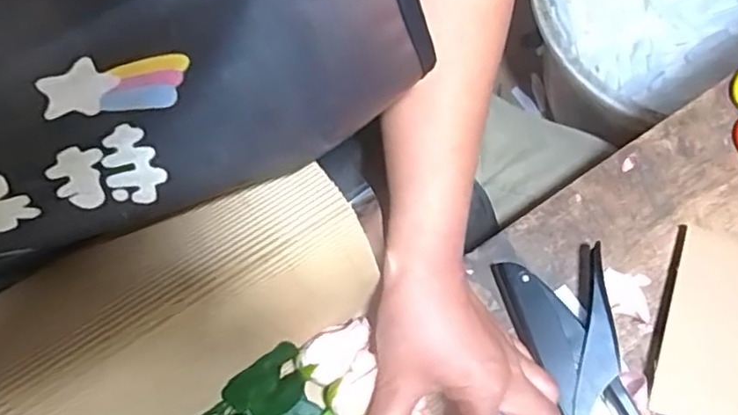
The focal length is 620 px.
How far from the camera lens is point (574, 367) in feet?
1.277

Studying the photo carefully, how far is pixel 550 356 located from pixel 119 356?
0.841 ft

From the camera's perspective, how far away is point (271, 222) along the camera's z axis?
289 millimetres

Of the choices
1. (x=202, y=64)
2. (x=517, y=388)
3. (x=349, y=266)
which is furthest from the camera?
(x=517, y=388)

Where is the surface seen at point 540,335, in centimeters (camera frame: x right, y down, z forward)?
(11.7, 8.7, 40.3)

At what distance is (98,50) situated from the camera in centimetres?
21.7

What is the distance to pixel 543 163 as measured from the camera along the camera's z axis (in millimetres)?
537

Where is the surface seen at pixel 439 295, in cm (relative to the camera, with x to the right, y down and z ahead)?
(4.1, 5.0, 34.6)

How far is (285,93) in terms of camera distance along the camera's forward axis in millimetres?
265

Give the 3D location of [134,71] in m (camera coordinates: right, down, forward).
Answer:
(-0.076, -0.044, 0.230)

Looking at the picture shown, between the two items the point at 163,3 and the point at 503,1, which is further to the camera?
the point at 503,1

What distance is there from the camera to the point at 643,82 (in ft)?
3.197

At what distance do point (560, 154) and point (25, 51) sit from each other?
437mm

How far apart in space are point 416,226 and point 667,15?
0.880m

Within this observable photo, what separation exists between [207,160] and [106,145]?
0.037 meters

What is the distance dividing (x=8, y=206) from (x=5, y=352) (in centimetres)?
8.2

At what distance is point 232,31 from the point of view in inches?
9.56

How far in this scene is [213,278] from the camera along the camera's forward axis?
0.937ft

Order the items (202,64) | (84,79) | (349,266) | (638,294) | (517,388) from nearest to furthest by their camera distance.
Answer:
(84,79) → (202,64) → (349,266) → (517,388) → (638,294)

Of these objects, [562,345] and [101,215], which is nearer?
[101,215]

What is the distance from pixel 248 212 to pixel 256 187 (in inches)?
0.61

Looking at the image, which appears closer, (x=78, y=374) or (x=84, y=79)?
(x=84, y=79)

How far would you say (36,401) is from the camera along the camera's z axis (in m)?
0.271
